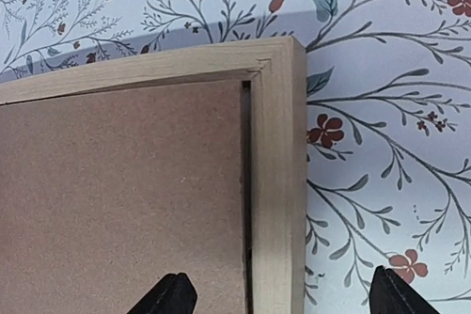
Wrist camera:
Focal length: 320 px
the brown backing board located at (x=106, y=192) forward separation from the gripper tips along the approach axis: 65 millimetres
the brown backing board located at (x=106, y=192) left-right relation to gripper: left
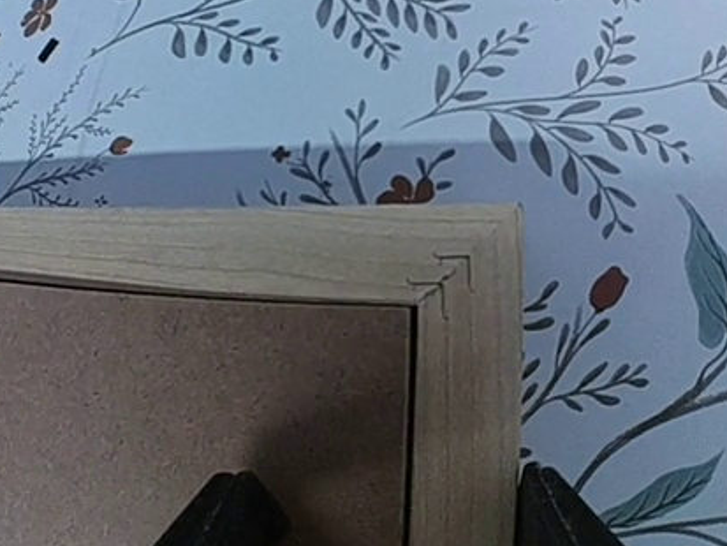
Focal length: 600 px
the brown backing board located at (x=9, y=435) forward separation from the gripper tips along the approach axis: 17 millimetres
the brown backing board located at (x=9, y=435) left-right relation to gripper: left
